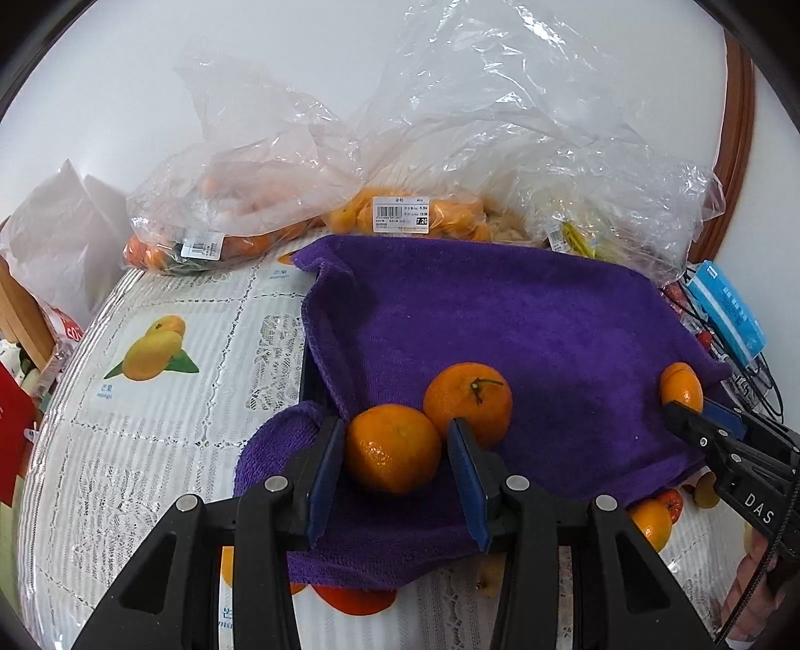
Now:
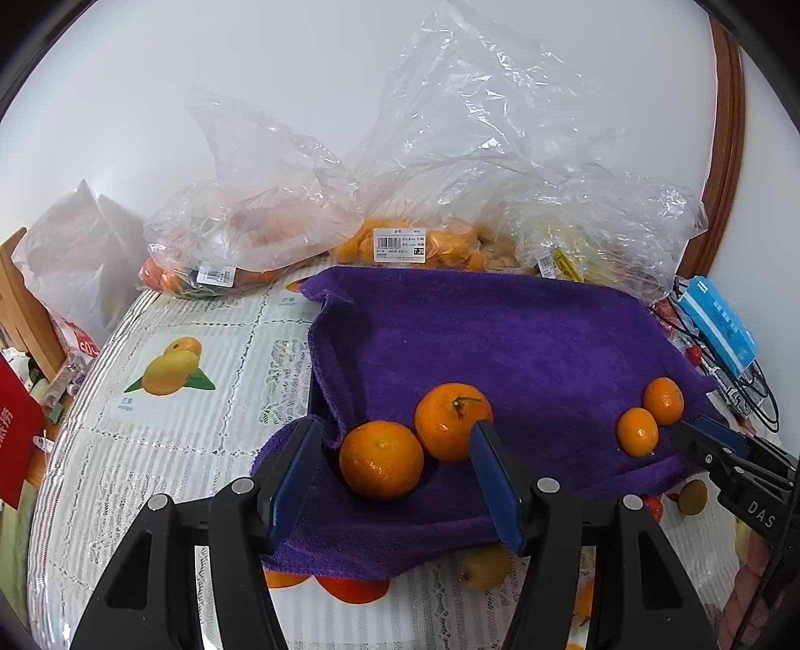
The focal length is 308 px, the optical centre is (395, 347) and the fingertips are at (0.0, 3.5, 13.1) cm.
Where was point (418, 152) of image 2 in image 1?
[427, 107]
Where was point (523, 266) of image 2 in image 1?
[533, 239]
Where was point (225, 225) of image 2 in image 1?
[211, 189]
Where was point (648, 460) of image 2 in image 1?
[666, 450]
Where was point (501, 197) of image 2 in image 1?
[510, 167]
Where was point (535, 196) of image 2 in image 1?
[547, 166]
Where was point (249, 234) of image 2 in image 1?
[237, 198]
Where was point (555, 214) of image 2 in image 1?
[567, 187]
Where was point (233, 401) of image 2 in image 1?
[217, 385]
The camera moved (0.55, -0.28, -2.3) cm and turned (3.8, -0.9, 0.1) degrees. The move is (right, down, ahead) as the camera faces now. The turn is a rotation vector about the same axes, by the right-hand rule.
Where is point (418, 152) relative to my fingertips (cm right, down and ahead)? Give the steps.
Match in image 1: (427, 107)
Lens distortion: too large to triangulate
Depth by eye ≈ 16.5 cm
Right of the camera ≈ 1.5 cm
Down from the camera ≈ -12.2 cm
Offset = (right, down, depth) − fingertips = (1.5, -12.2, 16.5) − (0.0, 3.5, 13.1) = (1.5, -15.7, 3.4) cm
Between the fingers? no
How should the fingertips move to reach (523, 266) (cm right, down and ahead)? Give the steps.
Match in image 1: (533, 239)
Lens distortion: too large to triangulate
Depth by eye ≈ 29.3 cm
Right of the camera ≈ 13.4 cm
Down from the camera ≈ -8.4 cm
Offset = (right, down, depth) − fingertips = (13.4, -8.4, 29.3) − (0.0, 3.5, 13.1) = (13.4, -11.9, 16.2) cm
Between the fingers? no
